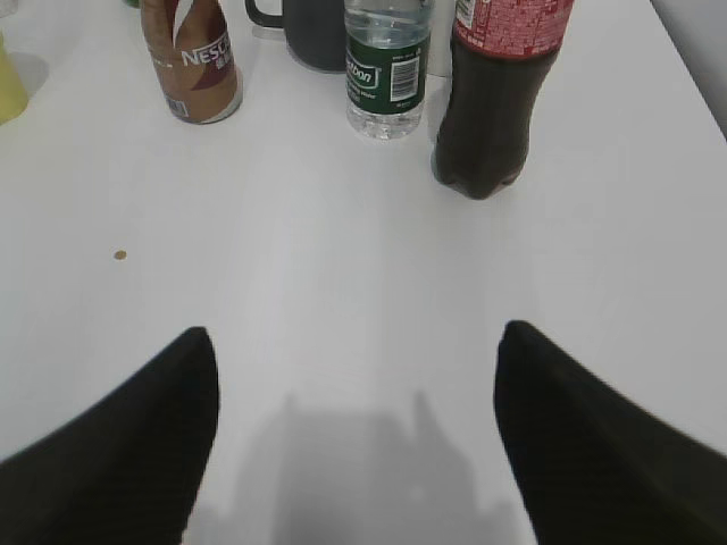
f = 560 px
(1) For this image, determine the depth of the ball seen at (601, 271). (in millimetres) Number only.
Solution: Not in frame.
